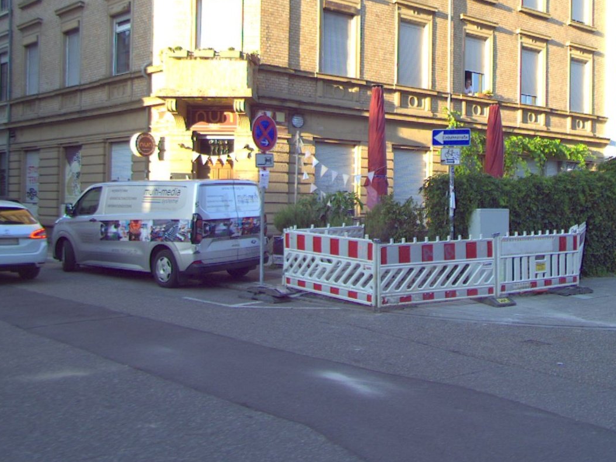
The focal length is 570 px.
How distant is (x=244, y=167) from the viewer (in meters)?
16.1

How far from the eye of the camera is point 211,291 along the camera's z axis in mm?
9976

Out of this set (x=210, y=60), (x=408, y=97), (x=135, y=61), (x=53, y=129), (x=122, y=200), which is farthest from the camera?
(x=53, y=129)

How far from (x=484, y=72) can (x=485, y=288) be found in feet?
43.8

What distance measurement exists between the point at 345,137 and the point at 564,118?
10533 mm

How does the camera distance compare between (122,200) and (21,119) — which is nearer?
(122,200)

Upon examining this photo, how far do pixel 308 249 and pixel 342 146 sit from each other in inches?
348

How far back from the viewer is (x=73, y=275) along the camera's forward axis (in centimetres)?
1166

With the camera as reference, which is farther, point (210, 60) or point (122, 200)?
point (210, 60)

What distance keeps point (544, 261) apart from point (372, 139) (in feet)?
17.7

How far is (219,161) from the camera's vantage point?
1651 centimetres

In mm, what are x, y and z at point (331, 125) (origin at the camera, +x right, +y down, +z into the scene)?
(736, -3060, 17271)

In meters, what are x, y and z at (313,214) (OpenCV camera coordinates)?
(0.14, -0.36, 12.62)

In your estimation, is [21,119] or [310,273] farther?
[21,119]

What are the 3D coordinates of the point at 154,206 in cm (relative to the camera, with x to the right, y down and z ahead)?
(-282, -45, 1076)

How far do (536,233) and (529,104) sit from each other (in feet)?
43.7

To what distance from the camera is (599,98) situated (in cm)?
2358

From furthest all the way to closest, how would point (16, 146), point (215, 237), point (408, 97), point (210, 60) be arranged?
point (16, 146) → point (408, 97) → point (210, 60) → point (215, 237)

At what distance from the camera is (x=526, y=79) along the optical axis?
21601 millimetres

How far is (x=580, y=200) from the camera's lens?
39.8 feet

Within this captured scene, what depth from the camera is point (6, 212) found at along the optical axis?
10206mm

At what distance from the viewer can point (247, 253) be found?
36.2ft

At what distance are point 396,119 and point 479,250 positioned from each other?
1008cm
